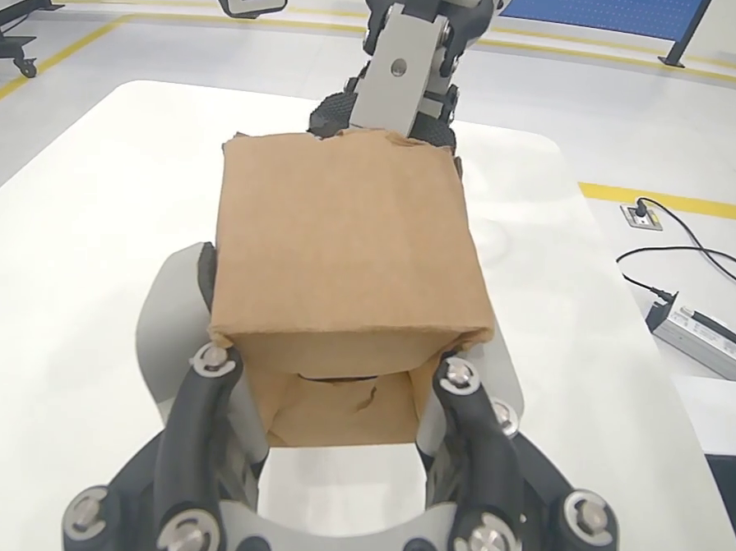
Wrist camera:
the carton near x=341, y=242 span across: 6.6 centimeters
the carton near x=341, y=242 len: 10.0 centimeters
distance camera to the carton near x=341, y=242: 10.4 centimeters
